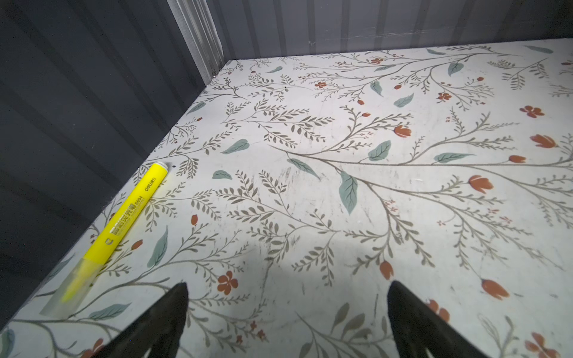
**Question:** From the fingertips, how far forward (along the gripper axis) is the yellow highlighter at (130, 213)?
**Answer:** The yellow highlighter at (130, 213) lies ahead of the gripper tips, along the gripper axis, by 8.6 centimeters.

**Question:** do i go right to grab the yellow highlighter at (130, 213)? Yes or no?
**Answer:** no

